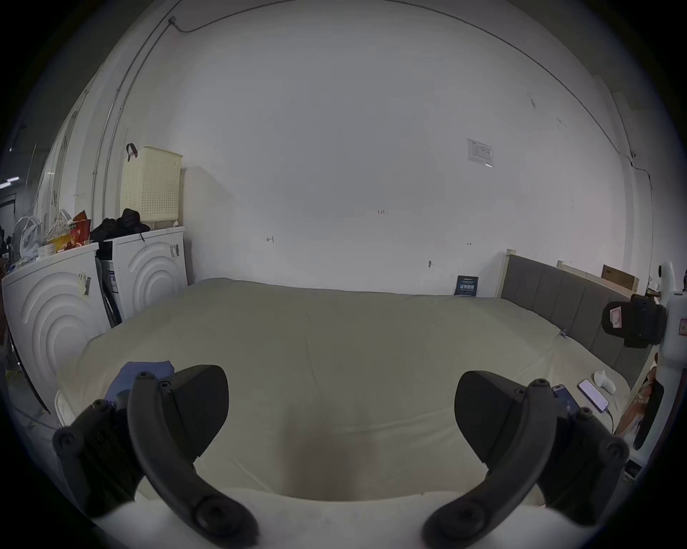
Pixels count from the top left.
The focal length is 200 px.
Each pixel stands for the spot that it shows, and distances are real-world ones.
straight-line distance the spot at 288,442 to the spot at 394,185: 1.229 m
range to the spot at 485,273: 1.210 m
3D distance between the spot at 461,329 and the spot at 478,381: 0.823 m
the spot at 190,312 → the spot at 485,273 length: 1.742 m
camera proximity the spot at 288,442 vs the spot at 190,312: the spot at 288,442
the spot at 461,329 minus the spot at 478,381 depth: 0.677 m
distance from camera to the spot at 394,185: 1.089 m
